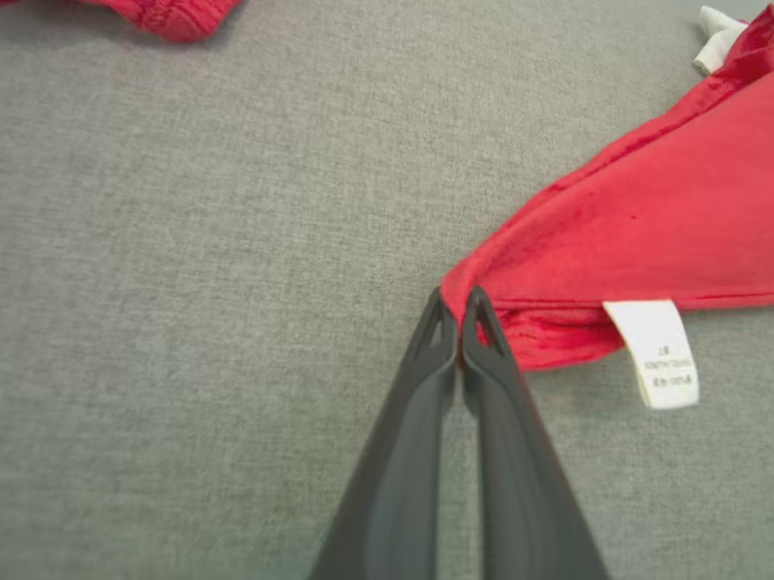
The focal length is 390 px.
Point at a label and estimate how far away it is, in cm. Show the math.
Position in the image: (659, 354)
Edge pixels: (638, 301), (681, 407)
Size in pixels = sqrt((681 - 638)**2 + (407 - 301)**2) = 114 px
True size ~ 3.2 cm
Distance from the camera = focal length * true size / size in pixels = 390 * 3.2 / 114 = 10.9 cm
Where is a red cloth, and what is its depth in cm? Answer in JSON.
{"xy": [736, 209], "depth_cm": 15.2}
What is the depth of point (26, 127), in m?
0.114
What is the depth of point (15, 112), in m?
0.115
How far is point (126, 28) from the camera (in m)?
0.138
